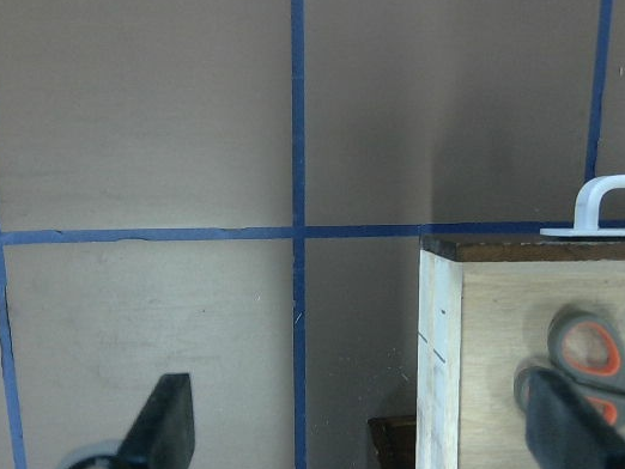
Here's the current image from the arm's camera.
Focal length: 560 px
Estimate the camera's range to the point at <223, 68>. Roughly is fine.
Estimated at 17 in.
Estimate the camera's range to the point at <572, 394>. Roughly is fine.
Estimated at 5 in.
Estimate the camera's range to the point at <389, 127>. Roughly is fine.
Estimated at 17 in.
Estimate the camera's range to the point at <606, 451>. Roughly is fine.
Estimated at 4 in.
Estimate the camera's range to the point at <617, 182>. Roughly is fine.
Estimated at 17 in.
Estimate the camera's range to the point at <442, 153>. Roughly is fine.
Estimated at 18 in.
